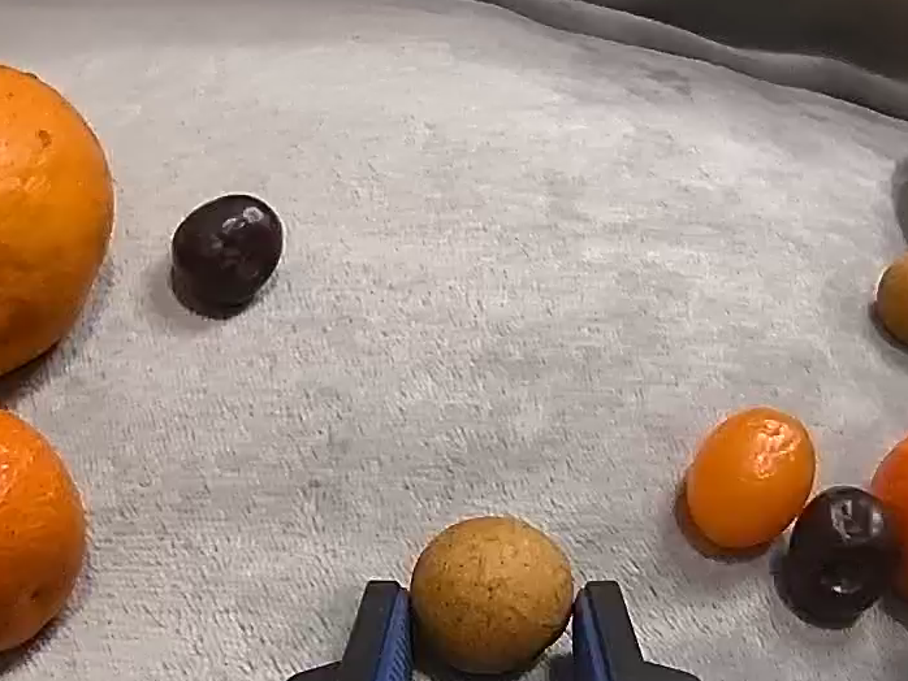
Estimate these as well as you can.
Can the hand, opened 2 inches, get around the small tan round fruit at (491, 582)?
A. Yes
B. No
A. Yes
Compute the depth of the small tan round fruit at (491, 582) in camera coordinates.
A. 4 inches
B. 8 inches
A. 4 inches
